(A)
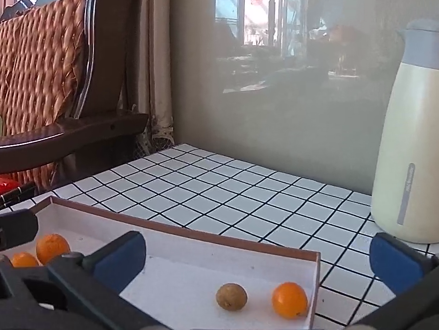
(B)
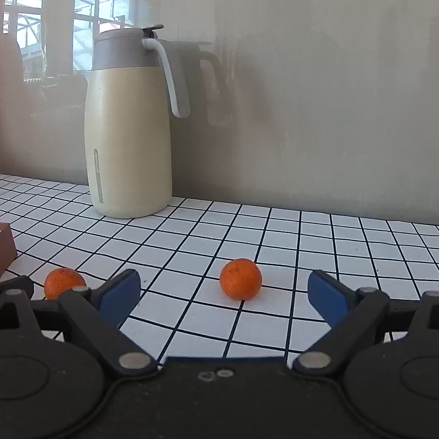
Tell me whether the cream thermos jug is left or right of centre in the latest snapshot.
Left.
